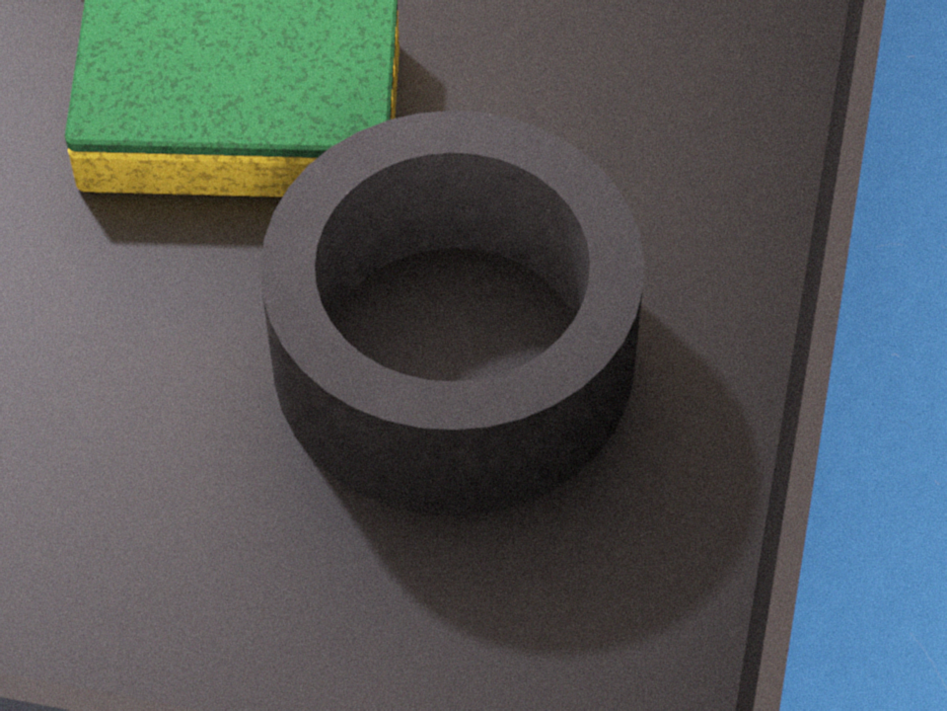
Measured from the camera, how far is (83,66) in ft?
2.468

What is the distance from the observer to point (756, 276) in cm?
74.4

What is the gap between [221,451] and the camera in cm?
71.3

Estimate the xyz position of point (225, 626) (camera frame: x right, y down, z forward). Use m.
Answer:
(-0.068, 0.074, 0.684)

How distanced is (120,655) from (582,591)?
5.02 inches

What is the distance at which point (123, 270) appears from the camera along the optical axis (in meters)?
0.746

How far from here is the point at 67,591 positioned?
2.262 ft

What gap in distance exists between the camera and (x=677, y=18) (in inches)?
31.36

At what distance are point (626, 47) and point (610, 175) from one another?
0.050 meters

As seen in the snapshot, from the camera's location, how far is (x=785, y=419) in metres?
0.665

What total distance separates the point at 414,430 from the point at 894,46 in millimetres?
231

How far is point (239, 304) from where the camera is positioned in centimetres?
73.9

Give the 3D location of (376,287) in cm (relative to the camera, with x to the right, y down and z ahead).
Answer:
(-2.9, -2.0, 74.2)

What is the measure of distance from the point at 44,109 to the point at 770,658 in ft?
1.207

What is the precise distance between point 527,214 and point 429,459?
0.289ft

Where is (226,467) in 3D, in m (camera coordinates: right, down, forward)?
(-0.070, 0.032, 0.710)

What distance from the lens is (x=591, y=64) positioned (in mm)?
787

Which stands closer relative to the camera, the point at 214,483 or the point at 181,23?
the point at 214,483

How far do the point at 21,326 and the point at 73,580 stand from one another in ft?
0.283
